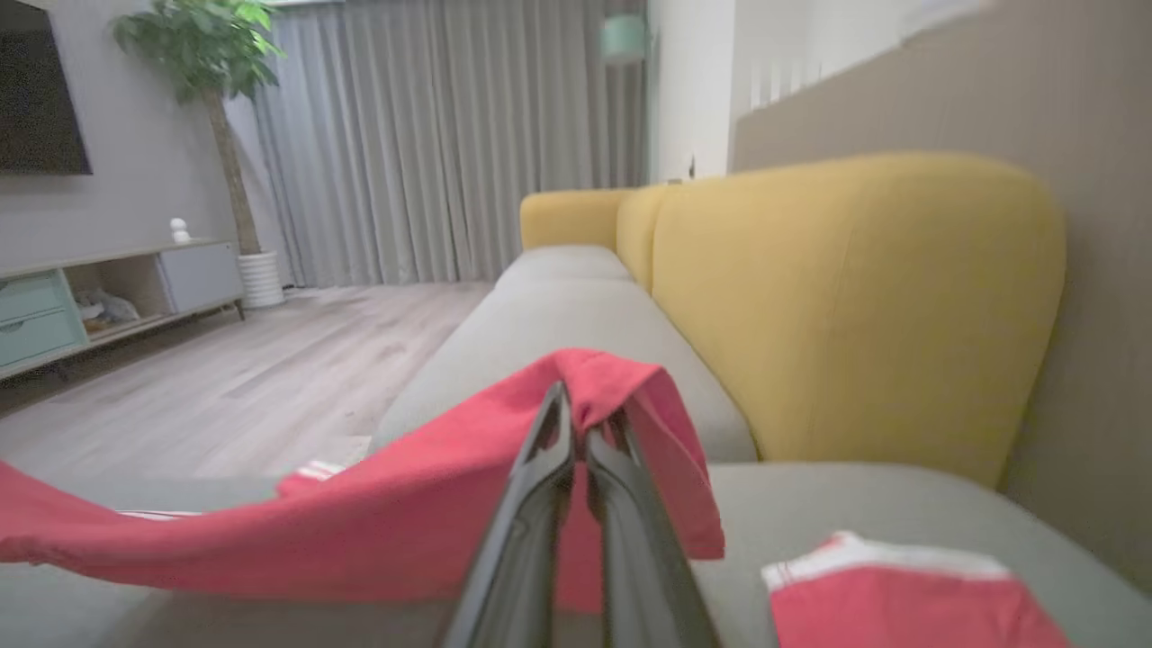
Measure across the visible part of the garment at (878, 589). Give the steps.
Real size ≈ 15.3 cm
Endpoints: (769, 589), (1028, 589)
Apparent size = 1028 - 769 = 259 px
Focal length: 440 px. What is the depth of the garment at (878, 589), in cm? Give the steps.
Depth = focal length * real size / apparent size = 440 * 15.3 / 259 = 26.0 cm
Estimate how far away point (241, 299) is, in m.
2.68
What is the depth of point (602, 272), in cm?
176.8
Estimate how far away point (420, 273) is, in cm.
364.8
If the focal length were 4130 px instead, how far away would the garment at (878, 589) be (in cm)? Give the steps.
Depth = focal length * real size / apparent size = 4130 * 15.3 / 259 = 244.0 cm
